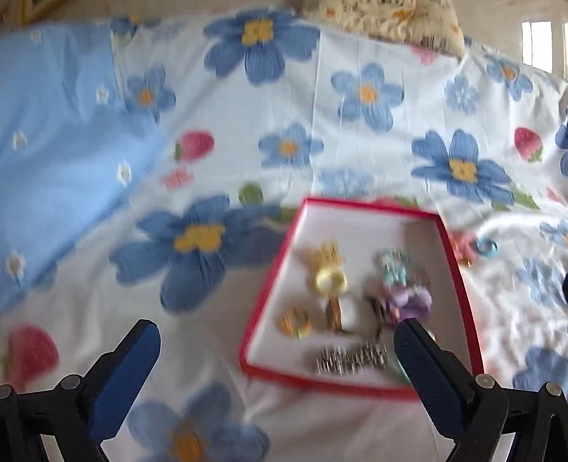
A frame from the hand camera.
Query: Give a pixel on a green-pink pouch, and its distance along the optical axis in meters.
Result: I can't find the green-pink pouch in this picture.
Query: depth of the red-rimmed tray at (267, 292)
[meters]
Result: 0.326 m, roughly.
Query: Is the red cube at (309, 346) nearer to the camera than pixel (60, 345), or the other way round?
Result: I don't see any red cube in this image.
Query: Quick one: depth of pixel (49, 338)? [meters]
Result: Maybe 0.282 m.
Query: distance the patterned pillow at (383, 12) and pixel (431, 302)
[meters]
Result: 0.715 m or so.
